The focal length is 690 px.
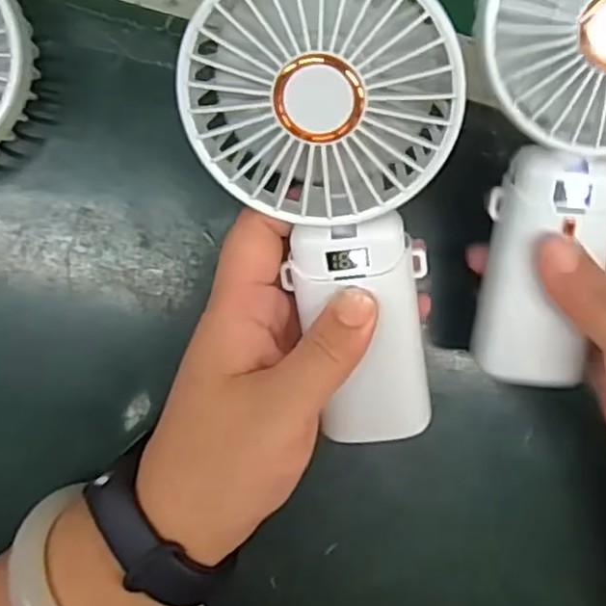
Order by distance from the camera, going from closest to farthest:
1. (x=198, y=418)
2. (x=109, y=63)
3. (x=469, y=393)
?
(x=198, y=418) → (x=109, y=63) → (x=469, y=393)

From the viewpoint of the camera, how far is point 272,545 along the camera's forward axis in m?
0.322

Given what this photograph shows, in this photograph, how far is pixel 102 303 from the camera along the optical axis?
30.3 cm

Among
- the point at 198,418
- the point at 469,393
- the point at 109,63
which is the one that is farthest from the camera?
the point at 469,393

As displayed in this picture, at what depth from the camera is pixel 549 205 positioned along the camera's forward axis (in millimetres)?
250

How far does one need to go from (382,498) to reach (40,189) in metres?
0.201

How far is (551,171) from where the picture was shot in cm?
24.8

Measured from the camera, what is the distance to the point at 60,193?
11.59 inches

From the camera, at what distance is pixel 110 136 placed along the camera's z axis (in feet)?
0.968

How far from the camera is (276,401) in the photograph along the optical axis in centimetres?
23.0

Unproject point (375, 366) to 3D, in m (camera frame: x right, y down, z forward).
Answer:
(0.027, 0.022, 0.259)

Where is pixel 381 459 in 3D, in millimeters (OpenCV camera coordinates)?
(35, 67, 322)

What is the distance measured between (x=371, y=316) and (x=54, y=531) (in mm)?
134

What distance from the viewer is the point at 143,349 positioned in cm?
30.8

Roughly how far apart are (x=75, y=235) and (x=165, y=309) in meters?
0.049

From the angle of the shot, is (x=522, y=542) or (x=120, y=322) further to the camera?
(x=522, y=542)

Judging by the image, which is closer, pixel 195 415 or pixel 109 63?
pixel 195 415

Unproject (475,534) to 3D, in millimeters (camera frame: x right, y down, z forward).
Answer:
(80, 104, 335)

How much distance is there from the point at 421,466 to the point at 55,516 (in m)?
0.153

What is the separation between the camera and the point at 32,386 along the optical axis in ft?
1.016

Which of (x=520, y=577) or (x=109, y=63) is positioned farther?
(x=520, y=577)

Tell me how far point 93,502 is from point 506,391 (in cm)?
18.4

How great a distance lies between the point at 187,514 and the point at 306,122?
13.5 centimetres
